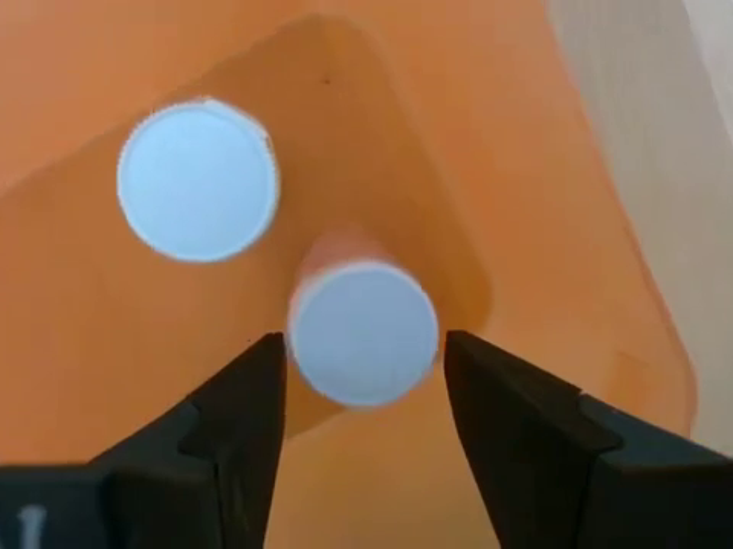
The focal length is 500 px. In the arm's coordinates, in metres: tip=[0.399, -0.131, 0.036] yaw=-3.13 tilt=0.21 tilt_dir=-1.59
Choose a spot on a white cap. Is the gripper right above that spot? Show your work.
White cap: pixel (196, 168)
Spot straight below the gripper: (371, 358)
Offset right in the image ≈ -0.033 m
Offset up in the image ≈ 0.039 m
Image right, in the arm's axes = (cos(yaw), sin(yaw)) = (cos(-3.13), sin(-3.13)) = (-1.000, -0.012)
Image up, in the arm's axes = (-sin(yaw), cos(yaw)) = (0.012, -1.000)
Move = offset right × image right + offset up × image up = -0.033 × (-1.000, -0.012) + 0.039 × (0.012, -1.000) = (0.033, -0.039) m
New position = tip + move = (0.399, -0.131) + (0.033, -0.039) = (0.432, -0.170) m
Distance to move = √(0.033² + (-0.039)²) = 0.051 m
Lined up (within 0.02 m)? 0.051 ≥ 0.02, so no
